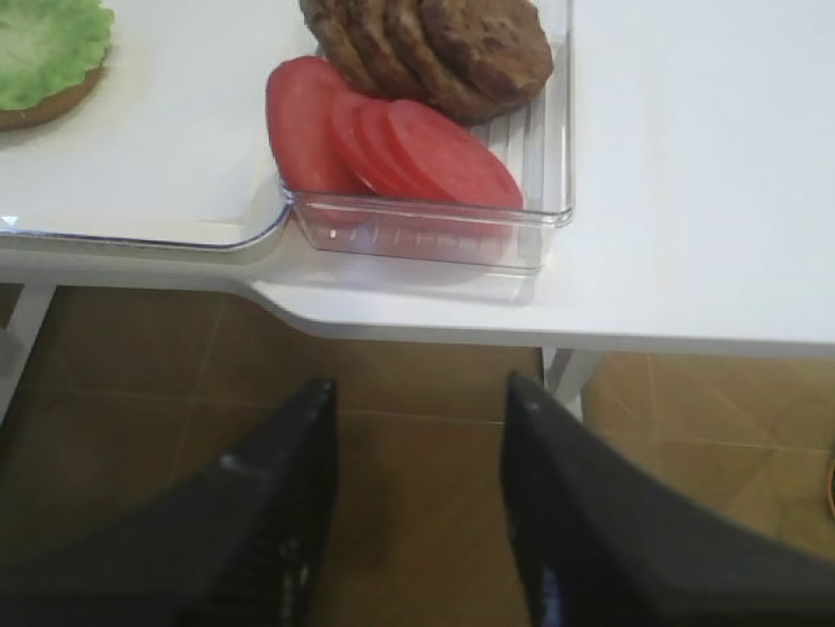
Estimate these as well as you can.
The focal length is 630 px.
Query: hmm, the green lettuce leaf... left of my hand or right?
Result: left
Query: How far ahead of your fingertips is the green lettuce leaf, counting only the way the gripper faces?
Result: about 31 cm
